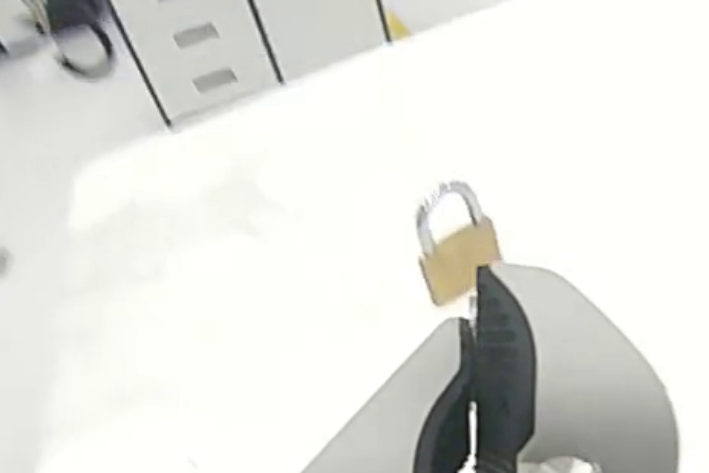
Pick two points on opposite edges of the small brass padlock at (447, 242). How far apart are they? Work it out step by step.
True size: about 3.9 cm
Endpoints: (422, 252), (491, 225)
Apparent size = sqrt((491 - 422)^2 + (252 - 225)^2) = 74 px
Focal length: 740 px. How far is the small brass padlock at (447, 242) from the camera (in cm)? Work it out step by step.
Distance from the camera = focal length * true size / apparent size = 740 * 3.9 / 74 = 39.0 cm
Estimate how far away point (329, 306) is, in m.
0.407
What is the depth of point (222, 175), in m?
0.562
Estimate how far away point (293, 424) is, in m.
0.349
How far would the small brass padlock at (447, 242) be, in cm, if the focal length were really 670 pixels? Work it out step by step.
Distance from the camera = focal length * true size / apparent size = 670 * 3.9 / 74 = 35.3 cm
